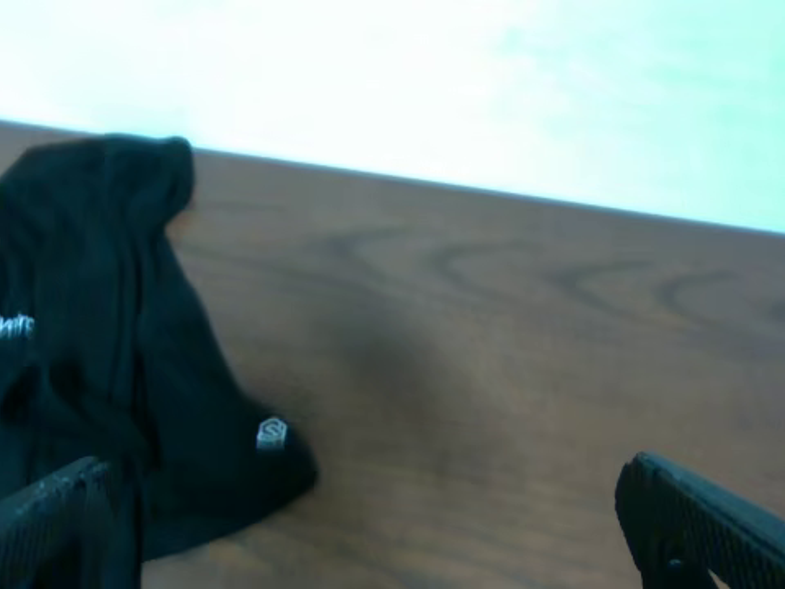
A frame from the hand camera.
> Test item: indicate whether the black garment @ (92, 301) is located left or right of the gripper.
left
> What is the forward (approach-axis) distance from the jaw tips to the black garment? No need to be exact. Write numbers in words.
twenty-five centimetres
